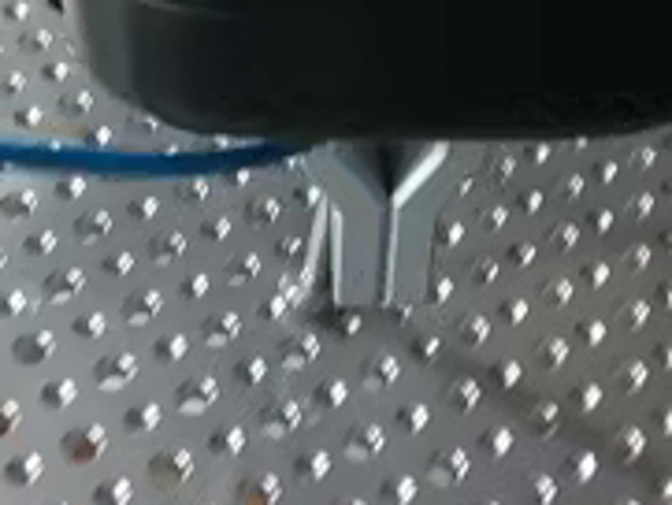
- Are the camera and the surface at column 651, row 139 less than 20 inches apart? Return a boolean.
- True
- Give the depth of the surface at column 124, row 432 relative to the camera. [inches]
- 9.8 inches.
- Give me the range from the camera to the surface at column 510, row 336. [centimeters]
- 28.0 centimeters.
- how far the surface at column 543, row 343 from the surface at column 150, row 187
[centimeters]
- 10.7 centimeters.
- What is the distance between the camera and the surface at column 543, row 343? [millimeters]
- 279 millimeters.
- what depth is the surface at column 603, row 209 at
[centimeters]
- 31.1 centimeters.
